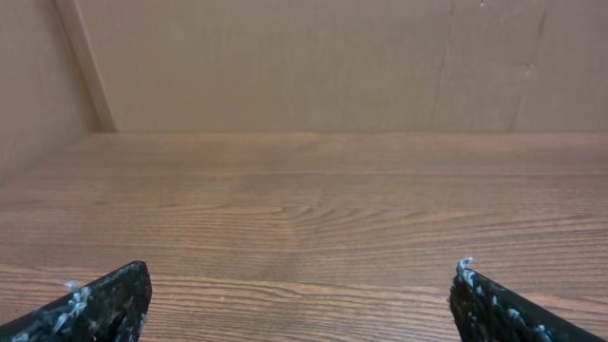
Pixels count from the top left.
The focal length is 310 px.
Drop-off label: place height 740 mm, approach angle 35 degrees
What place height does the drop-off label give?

740 mm

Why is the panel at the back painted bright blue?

It isn't blue; it's tan.

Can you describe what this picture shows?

An empty brown wood-grain surface with plain tan cardboard-like panels behind it, and two dark gripper fingers with whitish, frayed-looking patches poking in at the bottom corners.

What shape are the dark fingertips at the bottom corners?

Tapered, wedge-like

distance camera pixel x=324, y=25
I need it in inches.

approximately 21.1 inches

